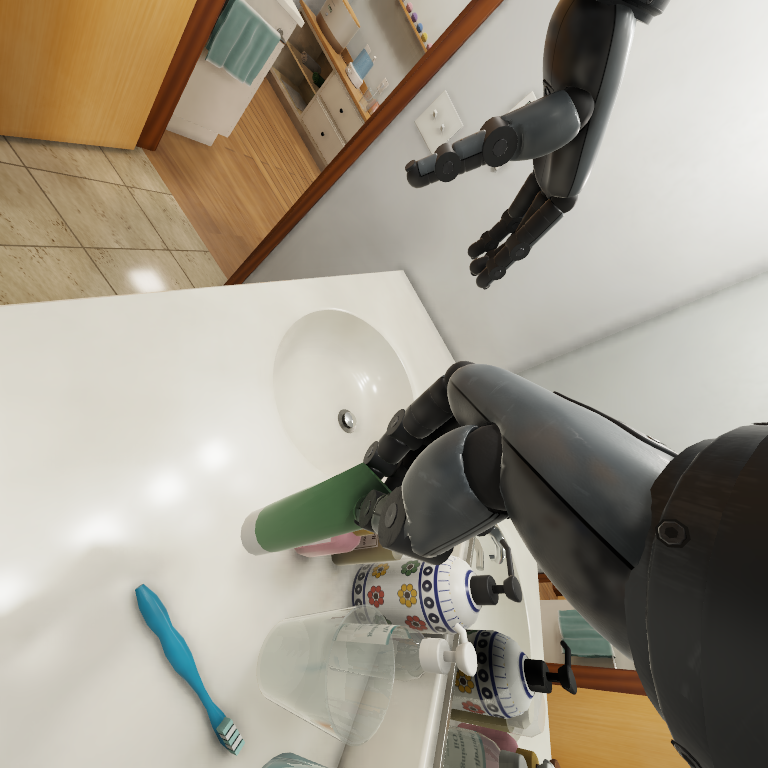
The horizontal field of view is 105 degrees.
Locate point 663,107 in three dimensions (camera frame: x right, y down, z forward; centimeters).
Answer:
(70.9, -70.1, 74.3)

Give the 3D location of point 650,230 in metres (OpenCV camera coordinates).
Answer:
(0.758, -0.437, 0.833)

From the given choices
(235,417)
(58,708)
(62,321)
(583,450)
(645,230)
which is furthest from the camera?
(645,230)

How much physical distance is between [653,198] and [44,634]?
1.337 meters

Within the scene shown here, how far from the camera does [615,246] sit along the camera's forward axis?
875 mm

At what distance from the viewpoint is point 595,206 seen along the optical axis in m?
0.859

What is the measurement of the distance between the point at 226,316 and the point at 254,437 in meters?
0.179

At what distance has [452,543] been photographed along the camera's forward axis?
3.75 inches

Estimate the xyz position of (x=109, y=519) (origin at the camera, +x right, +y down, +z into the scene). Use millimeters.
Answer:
(-231, 114, 246)

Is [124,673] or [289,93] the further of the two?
[289,93]

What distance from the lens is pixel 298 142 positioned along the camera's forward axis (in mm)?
2972

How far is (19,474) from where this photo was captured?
0.219 meters

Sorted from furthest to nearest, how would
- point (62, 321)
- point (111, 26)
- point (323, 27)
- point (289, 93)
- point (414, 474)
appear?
point (289, 93) → point (323, 27) → point (111, 26) → point (62, 321) → point (414, 474)

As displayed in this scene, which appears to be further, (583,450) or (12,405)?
(12,405)

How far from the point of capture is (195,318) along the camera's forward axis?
379 millimetres

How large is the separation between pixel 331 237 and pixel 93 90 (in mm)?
1005

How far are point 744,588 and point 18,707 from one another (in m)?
0.355

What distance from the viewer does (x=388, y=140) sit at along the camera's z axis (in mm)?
999

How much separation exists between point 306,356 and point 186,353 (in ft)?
1.093

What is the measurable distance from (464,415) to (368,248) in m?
1.189

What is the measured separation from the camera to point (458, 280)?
1.074 meters

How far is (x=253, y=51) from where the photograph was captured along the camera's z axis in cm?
146.9

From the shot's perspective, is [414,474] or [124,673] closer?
[414,474]
